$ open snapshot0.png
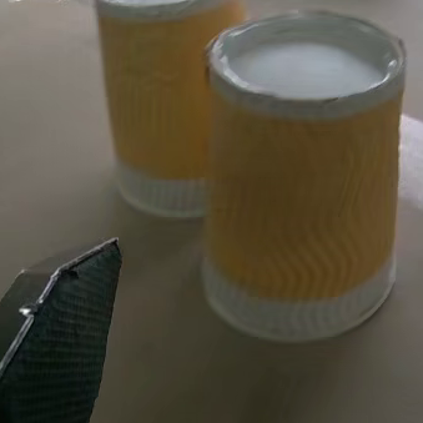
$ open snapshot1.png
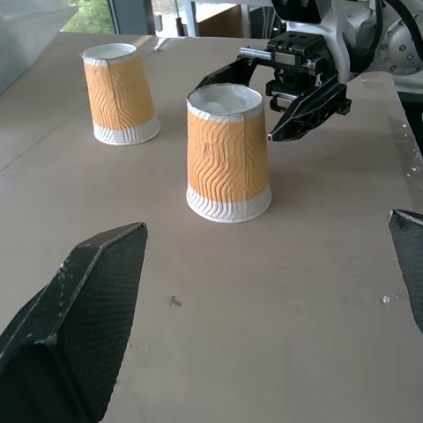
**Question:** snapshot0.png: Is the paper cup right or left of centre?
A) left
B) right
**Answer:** B) right

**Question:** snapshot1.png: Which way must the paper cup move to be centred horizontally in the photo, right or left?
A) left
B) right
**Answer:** B) right

